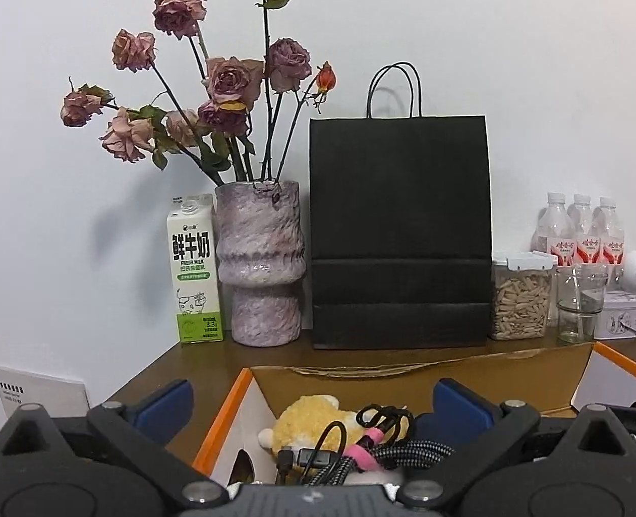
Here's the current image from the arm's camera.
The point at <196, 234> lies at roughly 22 in from the camera.
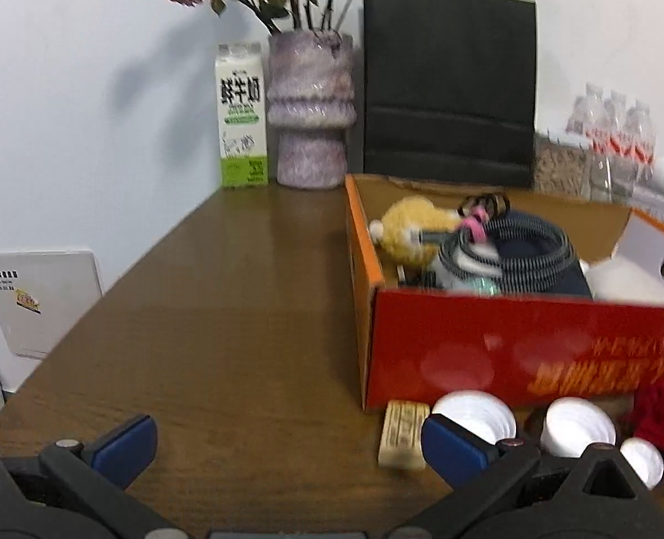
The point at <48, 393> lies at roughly 8 in from the camera.
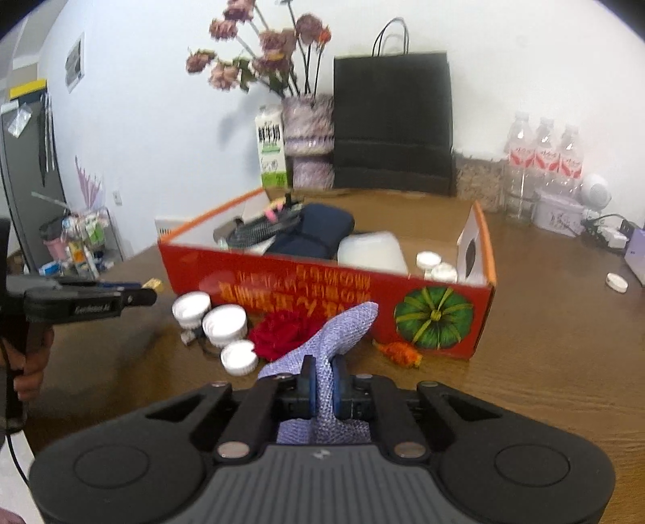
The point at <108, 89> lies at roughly 38 in from the camera.
